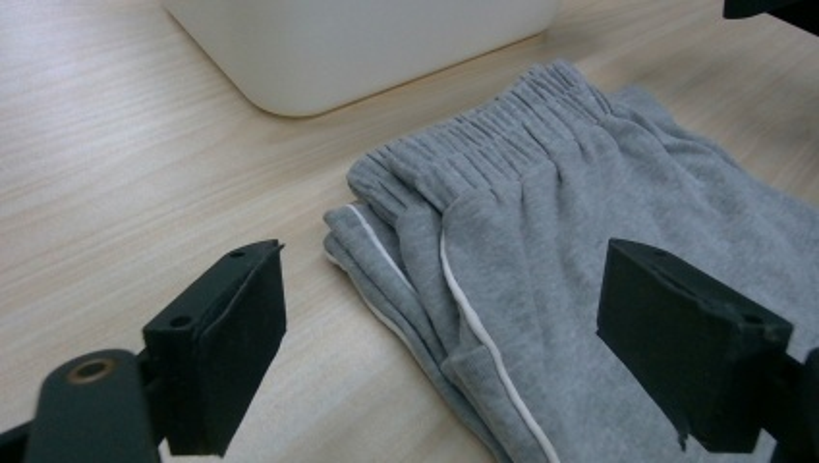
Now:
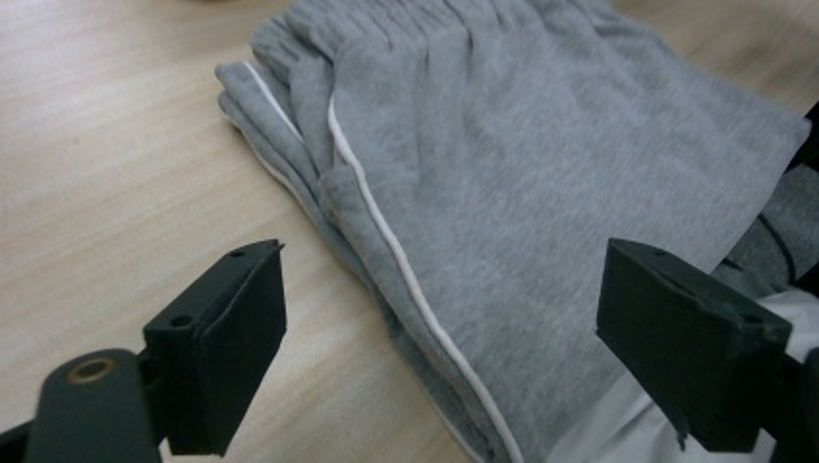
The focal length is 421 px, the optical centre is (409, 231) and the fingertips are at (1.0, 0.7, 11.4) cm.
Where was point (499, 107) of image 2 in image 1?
[591, 244]
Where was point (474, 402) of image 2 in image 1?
out of view
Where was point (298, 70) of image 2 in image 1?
[408, 220]
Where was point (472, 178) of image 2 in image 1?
[579, 329]
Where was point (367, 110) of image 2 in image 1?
[486, 274]
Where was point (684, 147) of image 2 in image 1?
[771, 279]
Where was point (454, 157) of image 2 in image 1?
[560, 307]
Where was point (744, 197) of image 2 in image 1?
out of view
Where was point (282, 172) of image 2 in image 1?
[394, 321]
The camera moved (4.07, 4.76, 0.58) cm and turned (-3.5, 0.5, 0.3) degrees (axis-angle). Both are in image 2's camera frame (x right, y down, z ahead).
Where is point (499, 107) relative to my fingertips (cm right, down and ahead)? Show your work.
Match in image 1: (591, 244)
Lens distortion: small
With the camera's turn undone = (591, 244) rotated by (3.5, -0.5, -0.3) degrees = (587, 217)
Disparity in y = 217 - 107 = 110 px
Pixels from centre = 217 - 231 = -14 px
Depth = (focal length * move down - pixels from centre * move ahead) / disparity = (421 * 4.76 - (-14) * 0.58) / 110 = (2003.96 - (-8.12)) / 110 = 2012.08 / 110 = 18.3 cm
Right of the camera = (x - centre x) * depth / focal length = (499 - 409) * 18.3 / 421 = 3.9 cm
Down from the camera = (y - centre y) * depth / focal length = (107 - 231) * 18.3 / 421 = -5.4 cm
From the fingertips = (right, down, depth) - fingertips = (3.9, -5.4, 18.3) - (1.0, 0.7, 11.4) = (2.9, -6.1, 6.9) cm
Would the fingertips close on that exact spot? no
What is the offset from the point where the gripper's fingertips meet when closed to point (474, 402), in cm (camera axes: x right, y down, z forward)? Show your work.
Match in image 1: out of view, so can't triangulate
Estimated depth: about 12.1 cm
Right of the camera = (x - centre x) * depth / focal length = (474 - 409) * 12.1 / 421 = 1.9 cm
Down from the camera = (y - centre y) * depth / focal length = (402 - 231) * 12.1 / 421 = 4.9 cm
From the fingertips = (right, down, depth) - fingertips = (1.9, 4.9, 12.1) - (1.0, 0.7, 11.4) = (0.9, 4.2, 0.7) cm
Would the fingertips close on that exact spot? no
